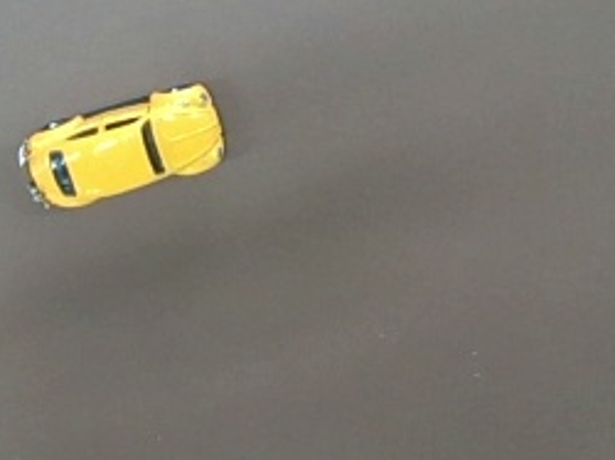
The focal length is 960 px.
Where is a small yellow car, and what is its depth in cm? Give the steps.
Pixel: (138, 143)
Edges: (27, 175), (219, 121)
Size in pixels = sqrt((219 - 27)^2 + (175 - 121)^2) = 199 px
True size ≈ 10.8 cm
Distance from the camera = focal length * true size / size in pixels = 960 * 10.8 / 199 = 52.1 cm
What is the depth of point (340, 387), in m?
0.594
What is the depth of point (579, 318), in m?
0.593
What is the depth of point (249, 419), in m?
0.595
